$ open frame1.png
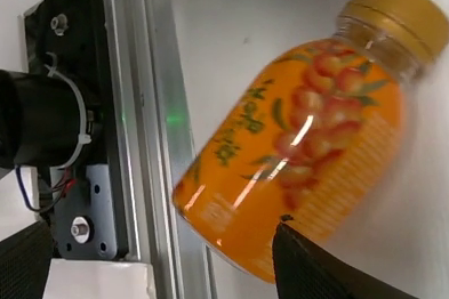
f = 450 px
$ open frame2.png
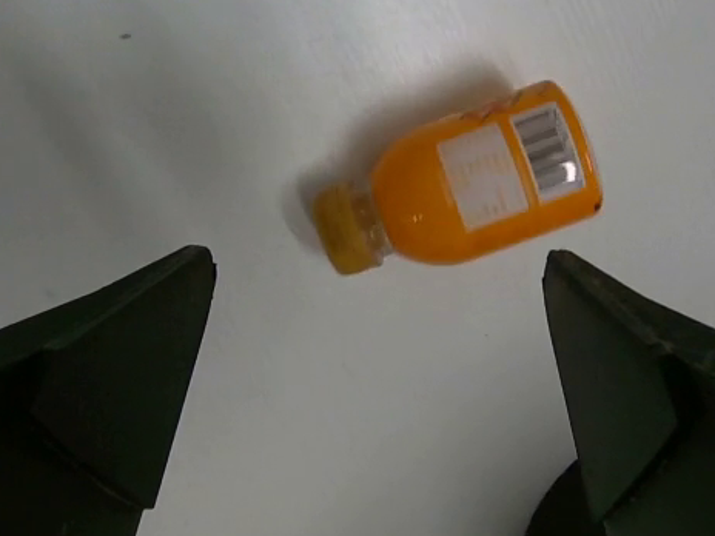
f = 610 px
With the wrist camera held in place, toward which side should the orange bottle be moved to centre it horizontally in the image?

left

